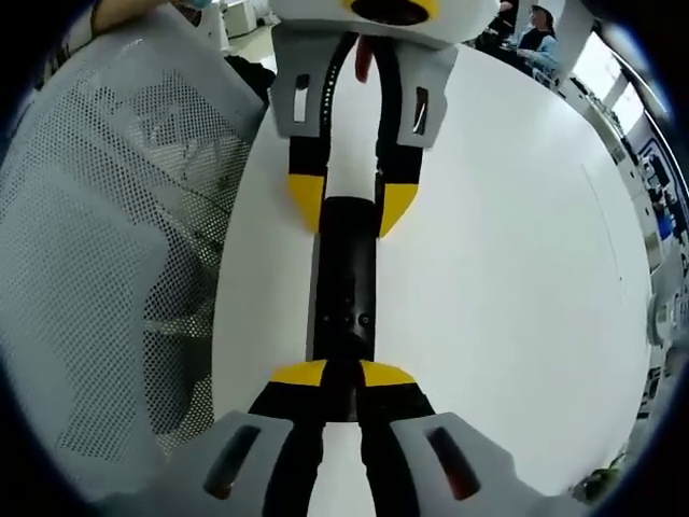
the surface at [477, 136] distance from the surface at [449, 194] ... 12 cm
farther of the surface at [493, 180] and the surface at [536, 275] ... The surface at [493, 180]
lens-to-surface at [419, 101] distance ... 9 cm
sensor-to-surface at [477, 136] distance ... 21 cm
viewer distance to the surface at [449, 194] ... 18 cm
